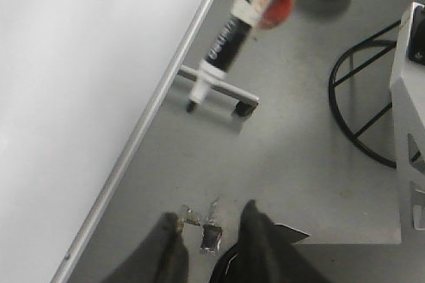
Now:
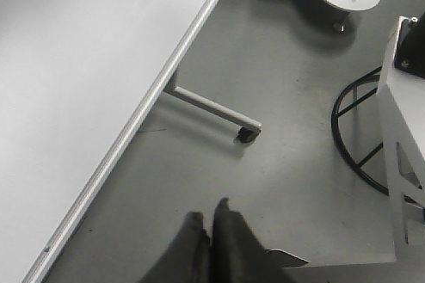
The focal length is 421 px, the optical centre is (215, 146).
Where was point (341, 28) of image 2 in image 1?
out of view
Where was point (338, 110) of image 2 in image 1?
[335, 79]
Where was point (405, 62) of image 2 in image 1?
[419, 54]
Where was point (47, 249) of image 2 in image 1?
[68, 257]
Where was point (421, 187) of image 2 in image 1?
out of view
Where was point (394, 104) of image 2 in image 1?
[408, 98]
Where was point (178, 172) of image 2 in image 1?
[177, 148]
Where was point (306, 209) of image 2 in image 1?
[305, 181]
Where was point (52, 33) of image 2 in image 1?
[65, 42]
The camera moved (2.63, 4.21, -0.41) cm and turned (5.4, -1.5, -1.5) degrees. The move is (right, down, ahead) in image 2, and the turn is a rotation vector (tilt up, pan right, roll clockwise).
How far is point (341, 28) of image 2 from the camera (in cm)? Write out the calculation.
Same point in image 1: out of view, so can't triangulate
Estimated depth ≈ 160.5 cm
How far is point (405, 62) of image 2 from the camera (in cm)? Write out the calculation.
Same point in image 1: (419, 54)
Lens distortion: small
Without the rotation = (419, 54) rotated by (-5.4, 1.5, 1.5) degrees = (431, 99)
Parallax in y = 99 - 62 = 37 px
Pixels from centre = 99 - 146 = -47 px
Depth = (focal length × move down - pixels from centre × move ahead) / parallax = (421 × 4.21 - (-47) × (-0.41)) / 37 = (1772.41 - 19.27) / 37 = 1753.14 / 37 = 47.4 cm
